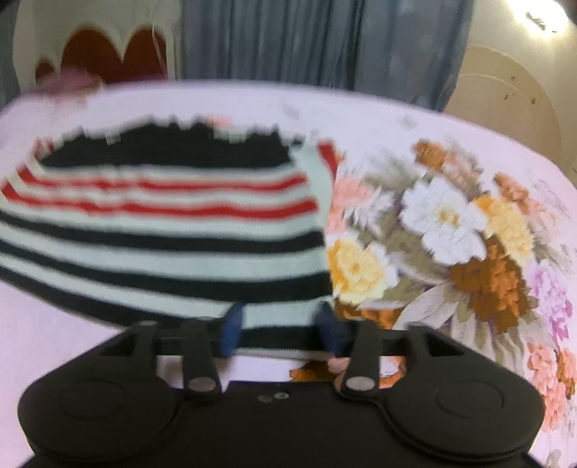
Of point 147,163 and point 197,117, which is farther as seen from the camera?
point 197,117

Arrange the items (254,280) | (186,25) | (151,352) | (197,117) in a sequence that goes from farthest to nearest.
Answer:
(186,25) → (197,117) → (254,280) → (151,352)

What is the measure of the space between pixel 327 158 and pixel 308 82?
4.518ft

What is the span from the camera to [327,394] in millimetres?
54

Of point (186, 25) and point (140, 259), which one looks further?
point (186, 25)

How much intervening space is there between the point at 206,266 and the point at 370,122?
0.379 m

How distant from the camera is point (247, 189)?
0.819 feet

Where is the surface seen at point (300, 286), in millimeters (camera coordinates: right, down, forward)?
(13, 29, 189)

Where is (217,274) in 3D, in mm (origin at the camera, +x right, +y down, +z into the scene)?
(-46, 21, 191)

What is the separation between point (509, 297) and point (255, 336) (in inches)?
10.09

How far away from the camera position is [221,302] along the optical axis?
0.579 ft

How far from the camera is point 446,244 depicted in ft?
0.787

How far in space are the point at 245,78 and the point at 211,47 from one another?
0.959 ft

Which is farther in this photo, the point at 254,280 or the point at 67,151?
the point at 67,151

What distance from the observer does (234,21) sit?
110.2 cm

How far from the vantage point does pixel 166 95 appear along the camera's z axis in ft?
1.489

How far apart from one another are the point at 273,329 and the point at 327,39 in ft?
5.048

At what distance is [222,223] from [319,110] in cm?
32.0

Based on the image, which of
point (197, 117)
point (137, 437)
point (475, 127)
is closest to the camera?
point (137, 437)

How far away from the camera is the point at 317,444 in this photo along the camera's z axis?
3.9cm

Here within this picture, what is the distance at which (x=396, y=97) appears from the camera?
1267 millimetres

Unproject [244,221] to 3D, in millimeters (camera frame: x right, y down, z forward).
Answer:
(-31, -20, 225)

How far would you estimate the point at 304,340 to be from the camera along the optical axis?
16.5cm
